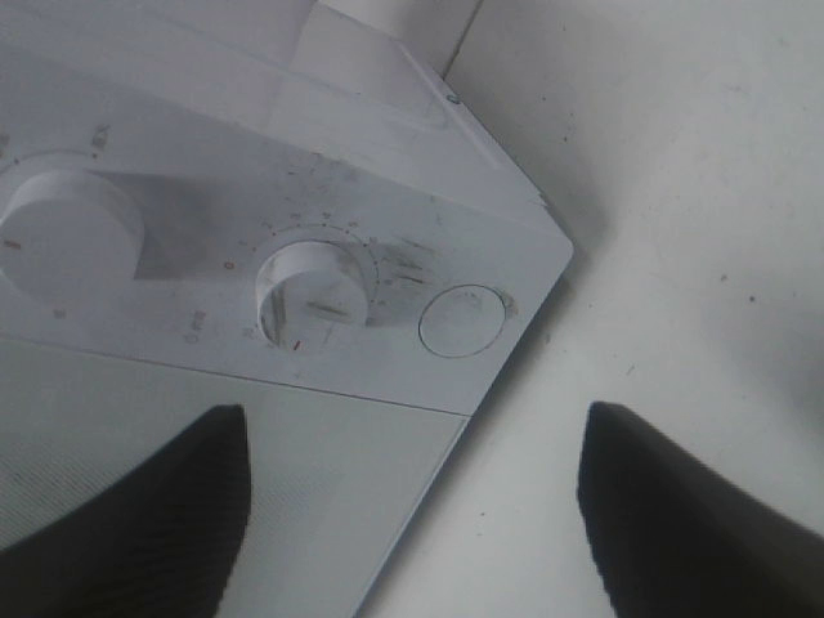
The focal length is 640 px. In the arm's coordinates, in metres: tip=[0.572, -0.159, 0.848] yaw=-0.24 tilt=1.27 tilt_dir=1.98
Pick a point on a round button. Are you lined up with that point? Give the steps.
Round button: pixel (461, 322)
Going straight down, the gripper lands at: (790, 503)
Gap right in the picture ~ -0.084 m
Gap up in the picture ~ 0.077 m
Picture right, in the arm's axes = (cos(yaw), sin(yaw)) = (cos(-0.24), sin(-0.24)) = (0.971, -0.238)
Picture up, in the arm's axes = (-sin(yaw), cos(yaw)) = (0.238, 0.971)
Move = gap right * picture right + gap up * picture up = -0.084 * (0.971, -0.238) + 0.077 * (0.238, 0.971) = (-0.063, 0.095) m
Goal = tip + move = (0.572, -0.159) + (-0.063, 0.095) = (0.509, -0.064) m
Distance to move = sqrt((-0.063)**2 + 0.095**2) = 0.114 m
Lined up (within 0.02 m)? 0.114 >= 0.02, so no
